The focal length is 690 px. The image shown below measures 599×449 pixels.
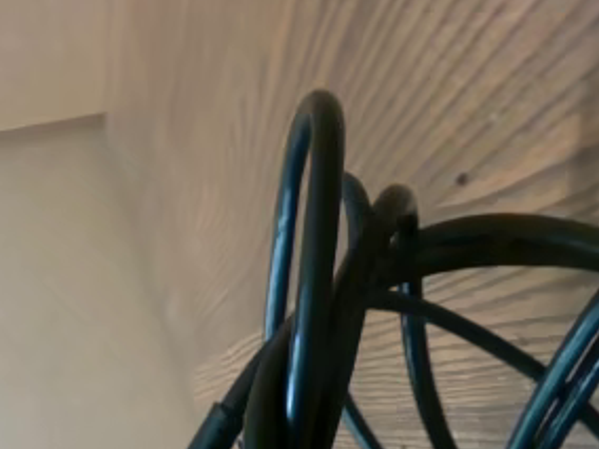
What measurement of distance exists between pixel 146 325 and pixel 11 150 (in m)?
0.321

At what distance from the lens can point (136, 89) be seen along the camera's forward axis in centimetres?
71.1

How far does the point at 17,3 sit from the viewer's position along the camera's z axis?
67.0 cm

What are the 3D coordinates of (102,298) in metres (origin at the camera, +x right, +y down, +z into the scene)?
(-0.279, 0.105, 0.963)

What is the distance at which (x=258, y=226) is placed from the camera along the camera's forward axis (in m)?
0.447

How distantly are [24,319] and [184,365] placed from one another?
0.769 ft

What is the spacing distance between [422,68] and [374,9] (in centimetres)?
3.5

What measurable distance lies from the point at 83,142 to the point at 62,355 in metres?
0.315

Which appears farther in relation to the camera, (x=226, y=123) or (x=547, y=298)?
(x=226, y=123)

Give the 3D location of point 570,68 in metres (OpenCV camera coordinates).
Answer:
(0.068, -0.039, 0.173)

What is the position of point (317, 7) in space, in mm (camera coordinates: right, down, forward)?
(7, -90, 290)

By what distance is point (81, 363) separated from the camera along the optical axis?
931 millimetres

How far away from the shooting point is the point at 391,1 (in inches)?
9.40

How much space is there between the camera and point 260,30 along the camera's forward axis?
0.353 m

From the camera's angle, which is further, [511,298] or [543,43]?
[511,298]

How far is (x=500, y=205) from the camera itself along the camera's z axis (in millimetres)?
212

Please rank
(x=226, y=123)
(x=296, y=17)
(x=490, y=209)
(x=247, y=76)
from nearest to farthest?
(x=490, y=209) < (x=296, y=17) < (x=247, y=76) < (x=226, y=123)

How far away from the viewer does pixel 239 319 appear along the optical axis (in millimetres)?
563

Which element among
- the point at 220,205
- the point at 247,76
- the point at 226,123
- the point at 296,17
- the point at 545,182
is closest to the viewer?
the point at 545,182

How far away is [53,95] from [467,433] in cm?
75.6

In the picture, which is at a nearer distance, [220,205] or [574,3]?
[574,3]

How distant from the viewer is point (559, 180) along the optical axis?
18.6 cm

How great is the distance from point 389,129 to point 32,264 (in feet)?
2.643
